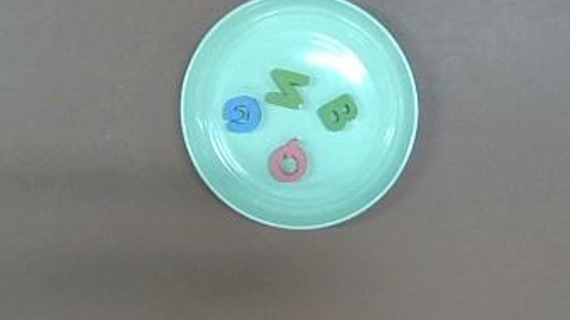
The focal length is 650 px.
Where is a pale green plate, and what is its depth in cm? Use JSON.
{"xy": [300, 92], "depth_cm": 56.1}
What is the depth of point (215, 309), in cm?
59.8
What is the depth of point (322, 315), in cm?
59.7
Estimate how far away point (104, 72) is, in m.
0.56
